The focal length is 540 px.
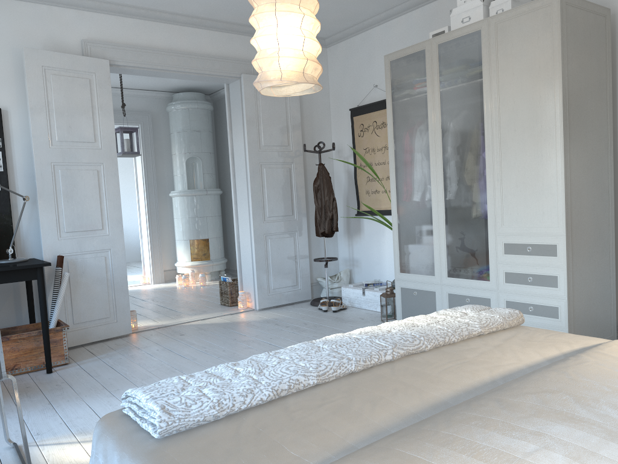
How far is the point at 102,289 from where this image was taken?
4.46 m

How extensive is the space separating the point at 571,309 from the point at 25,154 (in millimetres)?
4079

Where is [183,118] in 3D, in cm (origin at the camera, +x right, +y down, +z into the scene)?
(-179, -175, 763)

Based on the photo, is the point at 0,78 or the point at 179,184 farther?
the point at 179,184

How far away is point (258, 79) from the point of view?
8.06 feet

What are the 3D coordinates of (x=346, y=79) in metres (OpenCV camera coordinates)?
(0.40, -1.73, 5.71)

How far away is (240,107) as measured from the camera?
533 cm

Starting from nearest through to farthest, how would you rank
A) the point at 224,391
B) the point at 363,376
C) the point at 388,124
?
the point at 224,391, the point at 363,376, the point at 388,124

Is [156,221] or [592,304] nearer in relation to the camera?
[592,304]

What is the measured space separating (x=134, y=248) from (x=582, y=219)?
10090mm

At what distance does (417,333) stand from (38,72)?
373cm

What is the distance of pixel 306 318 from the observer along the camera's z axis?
491cm

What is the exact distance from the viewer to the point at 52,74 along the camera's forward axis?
4.17m

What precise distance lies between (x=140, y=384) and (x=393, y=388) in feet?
7.69

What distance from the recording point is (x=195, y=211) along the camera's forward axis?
7.67m

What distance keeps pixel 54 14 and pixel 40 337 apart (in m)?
2.56

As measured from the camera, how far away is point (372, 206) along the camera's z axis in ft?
18.2

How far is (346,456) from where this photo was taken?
102 centimetres

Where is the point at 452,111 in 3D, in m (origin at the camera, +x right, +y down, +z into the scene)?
(1.70, -1.54, 6.33)

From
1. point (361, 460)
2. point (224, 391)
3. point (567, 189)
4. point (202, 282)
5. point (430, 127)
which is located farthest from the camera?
point (202, 282)

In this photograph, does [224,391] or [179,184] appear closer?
[224,391]

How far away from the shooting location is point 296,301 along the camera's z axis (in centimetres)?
566

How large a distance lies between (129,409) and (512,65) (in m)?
3.04
